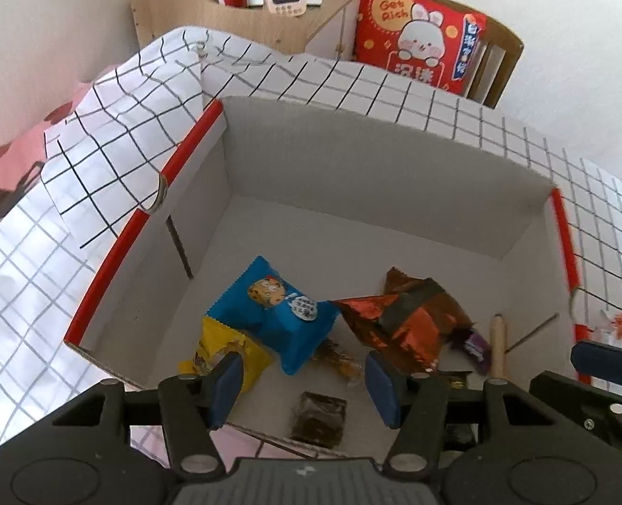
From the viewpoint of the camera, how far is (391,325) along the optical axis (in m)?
0.21

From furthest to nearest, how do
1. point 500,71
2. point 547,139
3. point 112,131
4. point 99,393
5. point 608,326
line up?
point 500,71 > point 547,139 > point 112,131 > point 608,326 > point 99,393

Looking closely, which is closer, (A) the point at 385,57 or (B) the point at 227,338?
(B) the point at 227,338

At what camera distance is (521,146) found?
1.387 ft

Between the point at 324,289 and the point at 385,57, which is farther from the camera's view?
the point at 385,57

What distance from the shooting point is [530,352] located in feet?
0.69

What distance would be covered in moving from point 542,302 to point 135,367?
285mm

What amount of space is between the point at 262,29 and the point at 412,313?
1.620 ft

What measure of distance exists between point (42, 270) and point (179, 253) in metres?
0.16

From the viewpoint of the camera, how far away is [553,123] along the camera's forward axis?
934 millimetres

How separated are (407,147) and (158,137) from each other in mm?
269

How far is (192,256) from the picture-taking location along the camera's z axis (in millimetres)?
265

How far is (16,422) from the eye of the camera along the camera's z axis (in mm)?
183

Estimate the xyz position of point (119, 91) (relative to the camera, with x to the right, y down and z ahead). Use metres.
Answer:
(-0.254, -0.221, 0.392)

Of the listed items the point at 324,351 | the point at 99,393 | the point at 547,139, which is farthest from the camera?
the point at 547,139

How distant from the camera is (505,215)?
264 millimetres

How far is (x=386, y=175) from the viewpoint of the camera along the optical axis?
0.27 metres

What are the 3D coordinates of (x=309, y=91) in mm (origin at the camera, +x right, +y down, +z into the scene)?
(-1, -216, 441)

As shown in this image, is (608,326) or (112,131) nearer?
(608,326)

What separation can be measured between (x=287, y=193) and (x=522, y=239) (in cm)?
21.3

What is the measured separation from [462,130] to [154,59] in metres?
0.43

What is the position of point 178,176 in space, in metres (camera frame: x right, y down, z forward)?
(-0.083, -0.049, 0.209)

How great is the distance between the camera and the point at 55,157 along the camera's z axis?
0.32m
